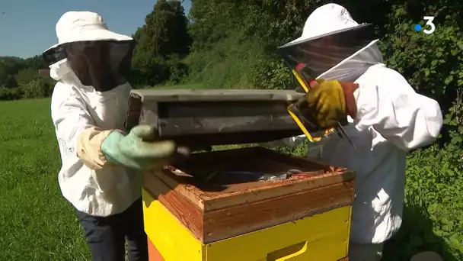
Of the wide-brimmed veil hat at pixel [332, 49] and the green rubber glove at pixel [137, 149], the camera is farther from the wide-brimmed veil hat.
To fit around the white jacket sleeve at pixel [396, 110], the fingers should spread 0.19 metres.
The longest visible dimension of the yellow hive tool at pixel [311, 122] is 0.35 metres.
The green rubber glove at pixel [137, 149] is roughly 0.13 metres across.
Measured across, the wide-brimmed veil hat at pixel [332, 49] comes to 0.41 metres.
A grasp on the yellow hive tool at pixel [311, 122] requires a jaw opening of about 0.06 metres.
